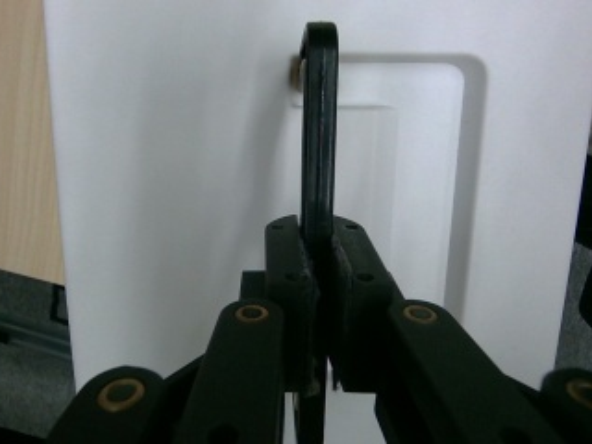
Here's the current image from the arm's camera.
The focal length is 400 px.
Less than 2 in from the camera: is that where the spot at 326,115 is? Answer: Nope.
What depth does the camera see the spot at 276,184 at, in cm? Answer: About 12.0 cm.
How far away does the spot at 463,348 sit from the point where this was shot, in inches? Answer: About 2.5 in.
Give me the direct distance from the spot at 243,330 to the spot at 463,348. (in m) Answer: About 0.036 m.
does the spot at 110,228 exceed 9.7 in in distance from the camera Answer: Nope.
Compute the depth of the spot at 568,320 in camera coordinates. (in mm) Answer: About 1035 mm.
